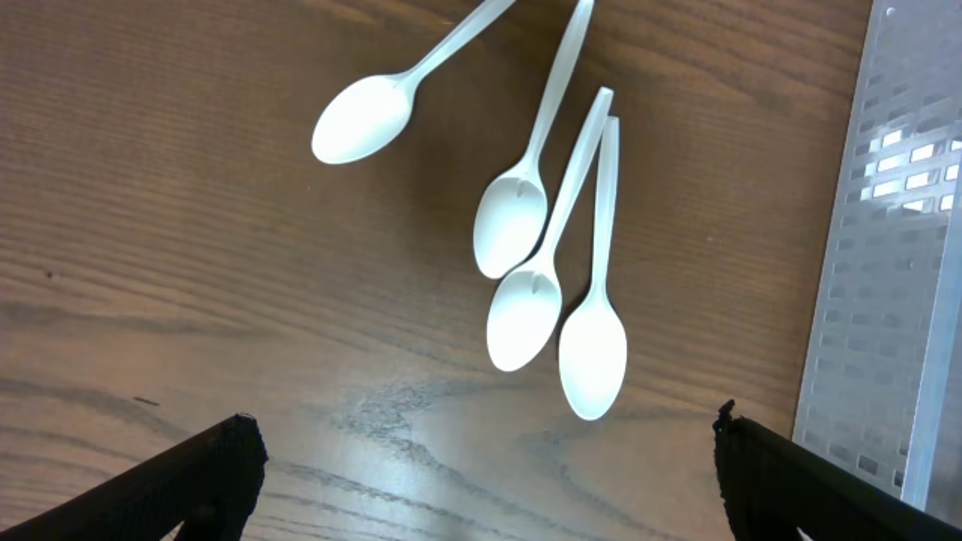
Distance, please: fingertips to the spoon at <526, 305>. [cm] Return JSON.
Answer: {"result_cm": 17.8}
